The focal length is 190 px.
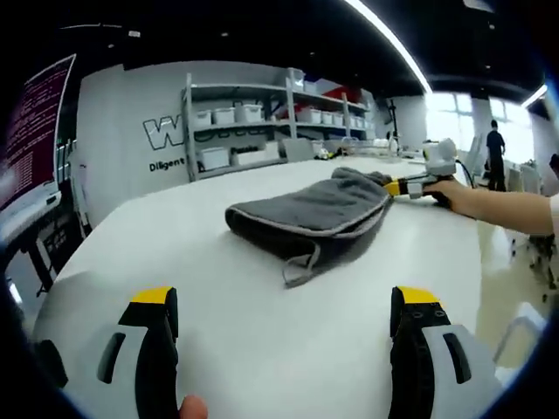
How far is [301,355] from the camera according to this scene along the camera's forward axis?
9.2 cm

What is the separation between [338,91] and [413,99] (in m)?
2.591

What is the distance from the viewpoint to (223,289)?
16.2 cm

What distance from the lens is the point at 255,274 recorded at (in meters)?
0.183

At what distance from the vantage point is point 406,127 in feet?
14.732

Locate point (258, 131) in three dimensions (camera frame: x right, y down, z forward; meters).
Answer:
(-0.441, -1.359, 3.008)

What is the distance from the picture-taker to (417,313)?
0.065 m

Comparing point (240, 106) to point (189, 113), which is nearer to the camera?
point (189, 113)

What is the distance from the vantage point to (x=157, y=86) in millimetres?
1796

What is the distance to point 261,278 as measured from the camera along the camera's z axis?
175 mm

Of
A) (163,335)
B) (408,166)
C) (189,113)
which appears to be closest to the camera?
(163,335)

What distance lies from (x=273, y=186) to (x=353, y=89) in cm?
562.8

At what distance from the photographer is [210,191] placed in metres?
0.637

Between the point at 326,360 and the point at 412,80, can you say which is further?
the point at 412,80

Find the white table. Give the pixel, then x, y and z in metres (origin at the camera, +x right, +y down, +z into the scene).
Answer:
(175,262), at (-0.143, 0.070, 0.207)

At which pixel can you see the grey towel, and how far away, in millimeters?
[310, 214], 238 millimeters

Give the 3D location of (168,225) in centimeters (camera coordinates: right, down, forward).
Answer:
(-25.0, 3.5, 34.5)

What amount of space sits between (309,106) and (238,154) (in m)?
2.220

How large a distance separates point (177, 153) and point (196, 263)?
8.739 ft
